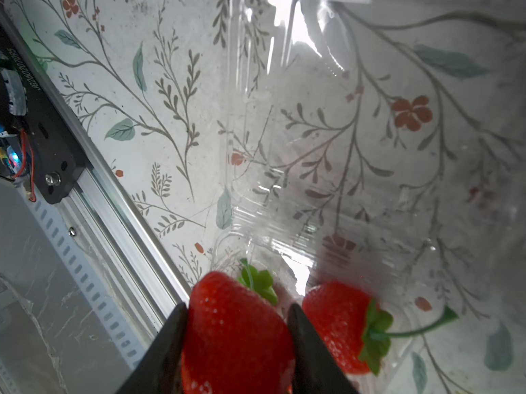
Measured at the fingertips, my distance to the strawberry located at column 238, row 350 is 26 millimeters.
